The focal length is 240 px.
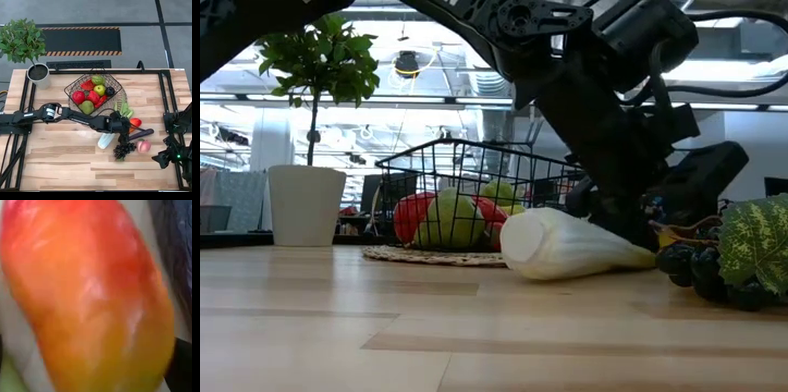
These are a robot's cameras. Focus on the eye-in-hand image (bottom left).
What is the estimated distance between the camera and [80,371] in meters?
0.076

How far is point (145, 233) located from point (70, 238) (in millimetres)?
81

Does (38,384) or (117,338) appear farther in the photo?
(38,384)

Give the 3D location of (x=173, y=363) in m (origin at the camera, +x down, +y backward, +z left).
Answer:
(0.026, -0.098, -0.029)

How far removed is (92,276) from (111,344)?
22 millimetres

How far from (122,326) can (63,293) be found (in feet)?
0.071

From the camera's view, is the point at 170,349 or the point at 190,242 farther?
the point at 190,242

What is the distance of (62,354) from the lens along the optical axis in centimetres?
7.9

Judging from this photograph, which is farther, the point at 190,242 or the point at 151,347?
the point at 190,242

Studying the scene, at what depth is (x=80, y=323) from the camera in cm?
7.6

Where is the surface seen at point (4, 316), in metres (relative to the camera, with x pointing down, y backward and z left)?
(0.011, -0.121, 0.048)

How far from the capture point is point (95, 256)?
0.260 ft

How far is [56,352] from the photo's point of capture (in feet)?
0.264

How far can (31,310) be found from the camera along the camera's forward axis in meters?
0.086

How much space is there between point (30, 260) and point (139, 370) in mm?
52

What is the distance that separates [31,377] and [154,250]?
9.8 cm

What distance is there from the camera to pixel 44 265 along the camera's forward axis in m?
0.083

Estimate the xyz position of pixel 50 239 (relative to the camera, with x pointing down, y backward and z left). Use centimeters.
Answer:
(-2.0, -8.3, 1.6)

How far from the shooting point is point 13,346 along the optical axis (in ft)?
0.378

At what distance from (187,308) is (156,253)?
0.037 m

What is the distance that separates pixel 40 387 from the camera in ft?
0.361
